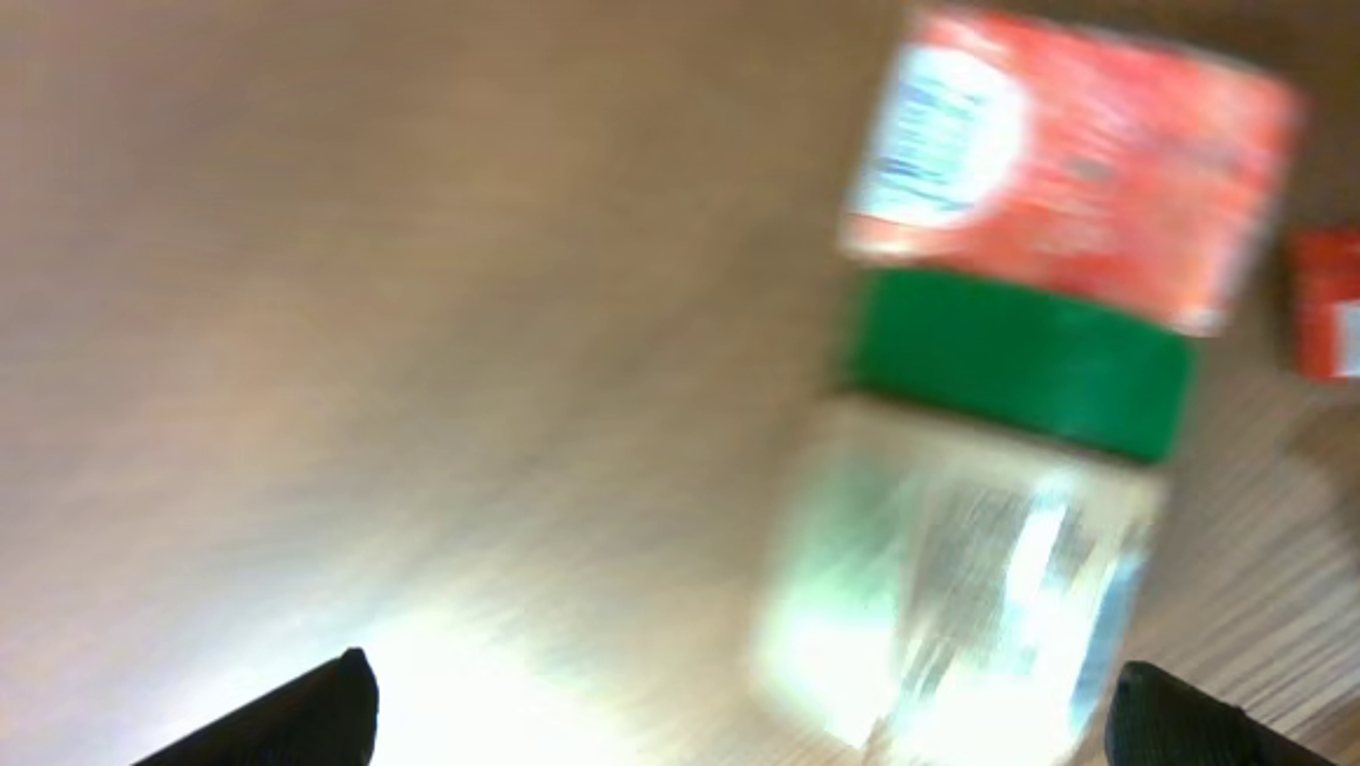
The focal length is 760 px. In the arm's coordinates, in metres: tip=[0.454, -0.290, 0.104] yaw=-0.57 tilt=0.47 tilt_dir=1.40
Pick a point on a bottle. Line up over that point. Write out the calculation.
Bottle: at (979, 500)
Where the gripper would land: (819, 559)
Gap right in the picture: about 0.037 m
Gap up in the picture: about 0.017 m
Picture right, in the arm's axes = (cos(yaw), sin(yaw)) = (cos(-0.57), sin(-0.57)) = (0.842, -0.540)
Picture up, in the arm's axes = (-sin(yaw), cos(yaw)) = (0.540, 0.842)
Move = gap right * picture right + gap up * picture up = 0.037 * (0.842, -0.540) + 0.017 * (0.540, 0.842) = (0.040, -0.006) m
Target = tip + move = (0.454, -0.290) + (0.040, -0.006) = (0.494, -0.296) m
Distance to move = sqrt(0.040^2 + (-0.006)^2) = 0.040 m
Lined up before moving (within 0.02 m)? 0.040 >= 0.02, so no
